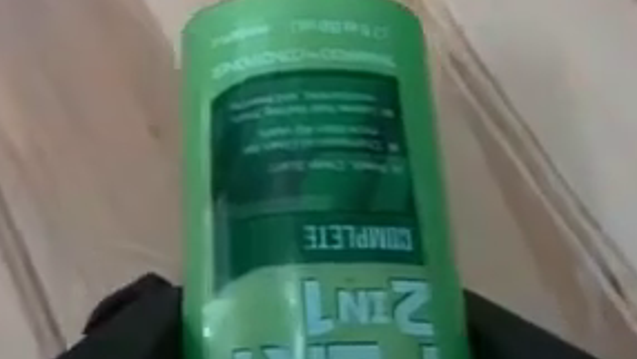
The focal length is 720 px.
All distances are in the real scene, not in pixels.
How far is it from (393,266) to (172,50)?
0.08m

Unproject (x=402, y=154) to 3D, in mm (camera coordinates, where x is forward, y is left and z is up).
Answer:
(92, -10, 3)

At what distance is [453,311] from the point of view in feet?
0.29

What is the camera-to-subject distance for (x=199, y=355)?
83 millimetres

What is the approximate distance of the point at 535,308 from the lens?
12.5 centimetres

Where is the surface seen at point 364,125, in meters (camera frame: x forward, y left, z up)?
(0.091, -0.005, 0.007)

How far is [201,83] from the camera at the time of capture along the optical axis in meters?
0.10

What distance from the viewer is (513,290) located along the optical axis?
0.412ft

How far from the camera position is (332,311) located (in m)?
0.08

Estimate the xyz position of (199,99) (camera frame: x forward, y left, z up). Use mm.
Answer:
(97, 16, 11)

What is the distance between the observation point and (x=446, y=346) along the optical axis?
85 mm

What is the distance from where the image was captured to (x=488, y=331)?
0.296ft

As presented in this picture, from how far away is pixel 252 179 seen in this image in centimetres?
8.8
